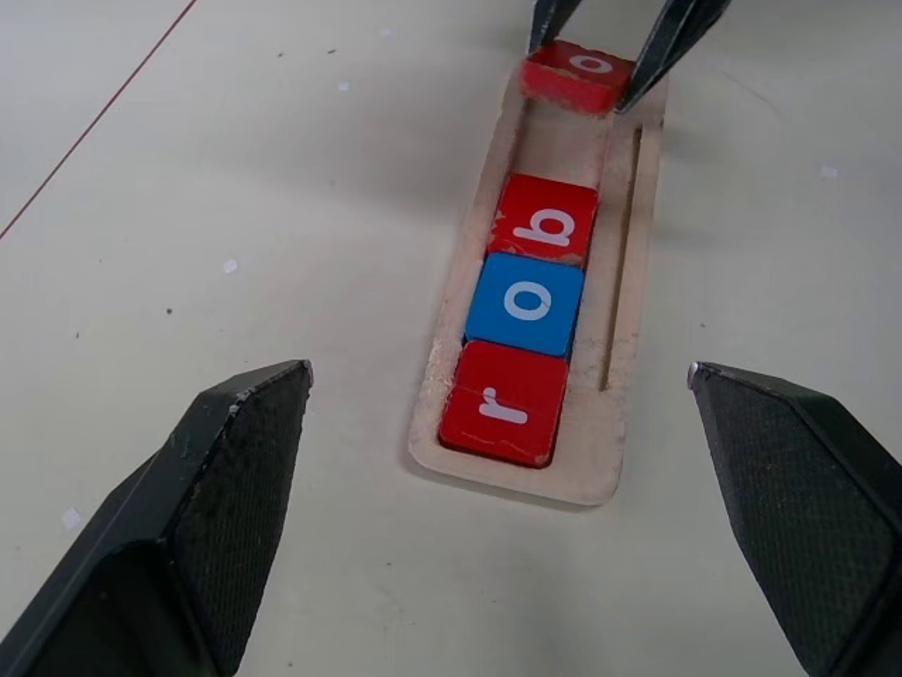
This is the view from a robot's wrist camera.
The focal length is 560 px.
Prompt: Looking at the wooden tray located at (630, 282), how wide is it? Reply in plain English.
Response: It measures about 2.4 inches.

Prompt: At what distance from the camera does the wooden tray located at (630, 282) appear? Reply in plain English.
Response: 6.8 inches.

